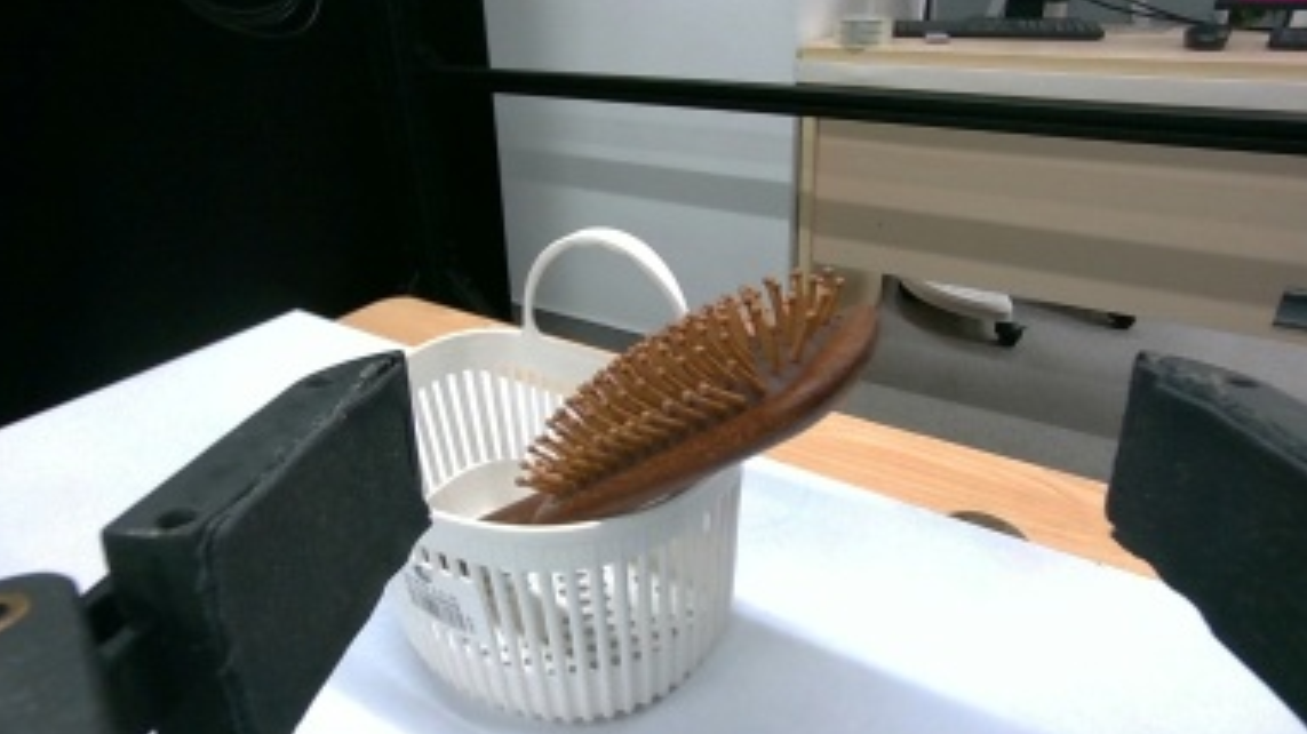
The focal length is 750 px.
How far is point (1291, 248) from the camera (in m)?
1.11
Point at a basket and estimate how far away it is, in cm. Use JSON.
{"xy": [560, 615], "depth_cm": 24.1}
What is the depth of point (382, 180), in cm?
159.0
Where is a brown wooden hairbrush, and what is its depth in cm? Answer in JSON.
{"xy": [735, 375], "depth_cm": 19.7}
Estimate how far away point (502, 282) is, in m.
1.65
